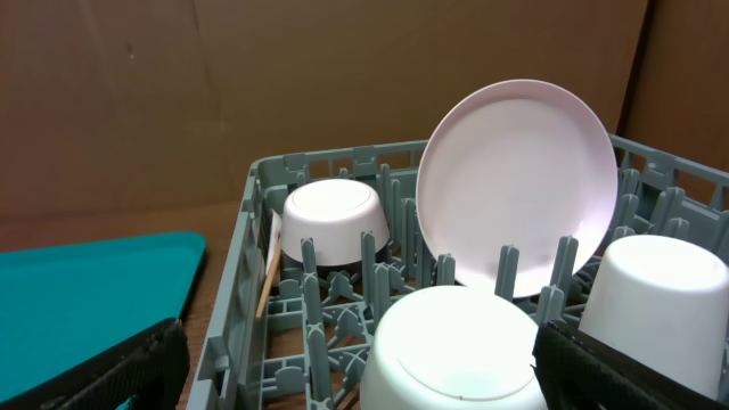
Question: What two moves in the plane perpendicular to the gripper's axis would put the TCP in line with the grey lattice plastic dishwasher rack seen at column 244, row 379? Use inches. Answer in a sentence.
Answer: Aligning the claw with the grey lattice plastic dishwasher rack seen at column 244, row 379 in the gripper's frame takes 2.9 inches to the left and 4.9 inches down.

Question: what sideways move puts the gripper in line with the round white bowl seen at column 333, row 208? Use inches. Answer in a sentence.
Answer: Lining my fingers up with the round white bowl seen at column 333, row 208 takes a sideways move of 1.1 inches to the left.

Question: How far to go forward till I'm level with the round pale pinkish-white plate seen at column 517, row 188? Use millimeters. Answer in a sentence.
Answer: Along the tool axis, the round pale pinkish-white plate seen at column 517, row 188 sits beyond the tool tip by 232 millimeters.

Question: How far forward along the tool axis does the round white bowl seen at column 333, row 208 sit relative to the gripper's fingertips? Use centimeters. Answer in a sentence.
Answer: Counting only the direction the gripper points, the round white bowl seen at column 333, row 208 is ahead of the jaw tips by 24.5 centimeters.

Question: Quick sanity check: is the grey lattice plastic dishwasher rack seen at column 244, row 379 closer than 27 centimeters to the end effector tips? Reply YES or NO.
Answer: YES

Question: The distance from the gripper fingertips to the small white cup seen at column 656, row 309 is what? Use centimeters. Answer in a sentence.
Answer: The small white cup seen at column 656, row 309 is located 19.6 centimeters from the end effector's fingertips.

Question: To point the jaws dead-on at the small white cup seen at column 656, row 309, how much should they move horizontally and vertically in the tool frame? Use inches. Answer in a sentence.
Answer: The alignment correction needed for the small white cup seen at column 656, row 309 in the tool frame is 6.4 inches to the right and 2.6 inches down.

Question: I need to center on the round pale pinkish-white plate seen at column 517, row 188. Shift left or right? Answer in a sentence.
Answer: To reach the round pale pinkish-white plate seen at column 517, row 188, the hand has to go right.

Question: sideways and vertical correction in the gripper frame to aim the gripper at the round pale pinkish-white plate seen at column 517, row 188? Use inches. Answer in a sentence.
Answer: The sideways and vertical offset from the gripper's axis to the round pale pinkish-white plate seen at column 517, row 188 is 5.4 inches to the right and 2.1 inches down.

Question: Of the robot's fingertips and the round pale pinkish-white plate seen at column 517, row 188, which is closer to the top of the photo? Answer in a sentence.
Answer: The round pale pinkish-white plate seen at column 517, row 188 is nearer the top of the photo than the robot's fingertips.

